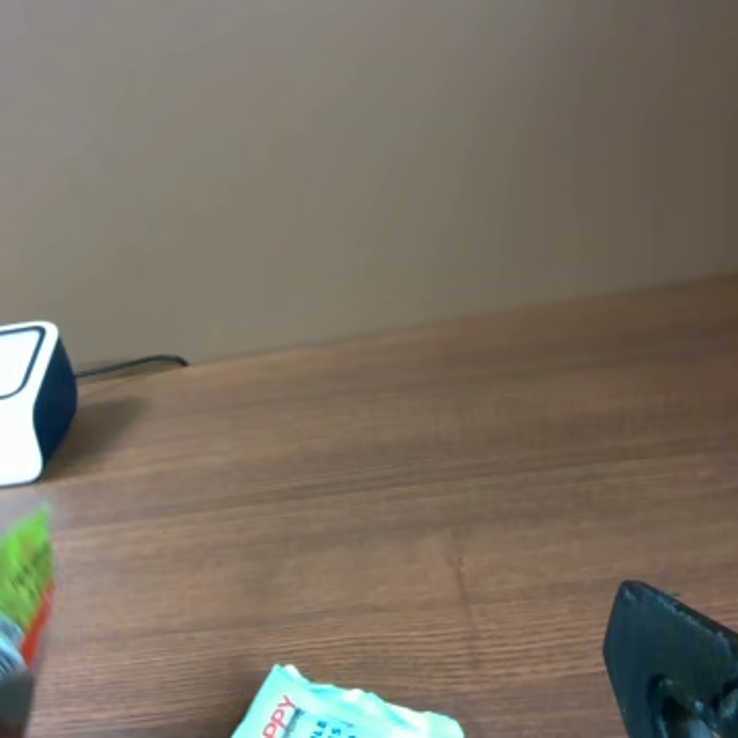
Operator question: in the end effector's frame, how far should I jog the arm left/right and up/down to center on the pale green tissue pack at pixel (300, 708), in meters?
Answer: Right: 0.004 m / down: 0.154 m.
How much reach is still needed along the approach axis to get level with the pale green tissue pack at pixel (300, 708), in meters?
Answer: ~0.105 m.
